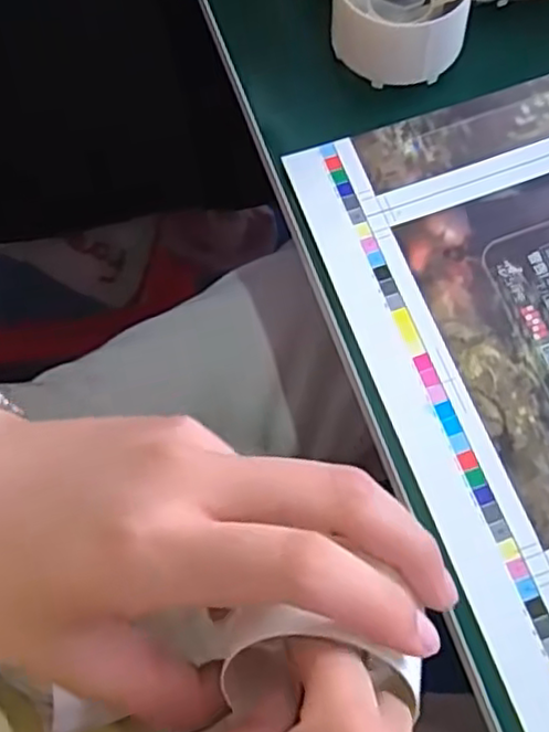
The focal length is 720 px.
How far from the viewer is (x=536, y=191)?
26.2 cm

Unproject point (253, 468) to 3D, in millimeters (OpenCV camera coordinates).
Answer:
(-5, 26, 190)

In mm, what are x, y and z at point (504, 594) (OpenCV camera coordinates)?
(71, 70, 221)

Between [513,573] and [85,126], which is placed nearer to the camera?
[513,573]

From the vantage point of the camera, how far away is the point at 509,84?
0.914 feet

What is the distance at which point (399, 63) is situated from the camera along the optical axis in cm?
26.2

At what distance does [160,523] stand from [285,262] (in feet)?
0.98

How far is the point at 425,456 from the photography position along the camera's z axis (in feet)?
0.78

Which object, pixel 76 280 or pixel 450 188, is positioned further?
pixel 76 280

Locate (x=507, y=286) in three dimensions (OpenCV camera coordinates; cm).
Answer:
(8.4, -2.9, 25.1)

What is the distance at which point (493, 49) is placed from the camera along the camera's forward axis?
0.28 meters

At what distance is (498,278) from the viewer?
9.93 inches

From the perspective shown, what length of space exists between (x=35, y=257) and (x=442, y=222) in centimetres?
46.9

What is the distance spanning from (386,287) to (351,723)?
0.15 meters

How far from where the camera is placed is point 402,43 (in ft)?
0.83

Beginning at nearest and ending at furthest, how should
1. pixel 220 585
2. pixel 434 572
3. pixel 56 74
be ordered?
pixel 220 585 → pixel 434 572 → pixel 56 74

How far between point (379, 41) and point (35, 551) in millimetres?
203

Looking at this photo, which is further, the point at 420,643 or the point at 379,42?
the point at 379,42

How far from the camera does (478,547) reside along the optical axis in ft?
0.74

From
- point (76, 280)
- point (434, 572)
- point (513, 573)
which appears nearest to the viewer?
point (434, 572)

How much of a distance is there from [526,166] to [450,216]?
0.123ft

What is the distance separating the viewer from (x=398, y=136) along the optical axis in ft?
0.89

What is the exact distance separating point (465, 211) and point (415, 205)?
1.9 cm
